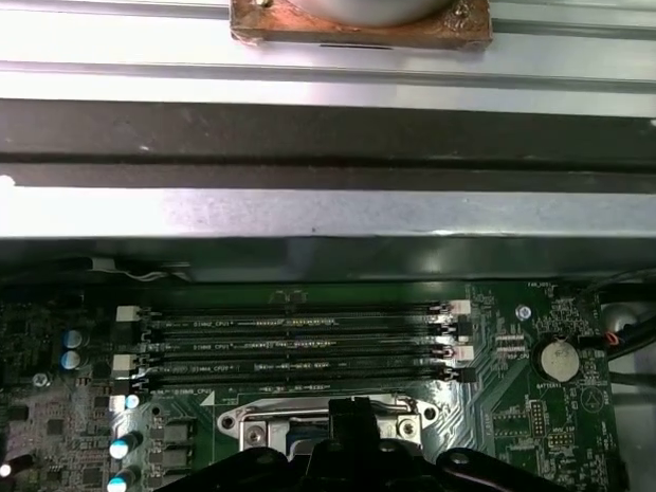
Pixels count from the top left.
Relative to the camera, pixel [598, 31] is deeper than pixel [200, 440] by 8.4 centimetres.
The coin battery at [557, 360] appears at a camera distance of 20.3 centimetres.
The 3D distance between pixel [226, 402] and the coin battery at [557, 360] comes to 16.0 centimetres.
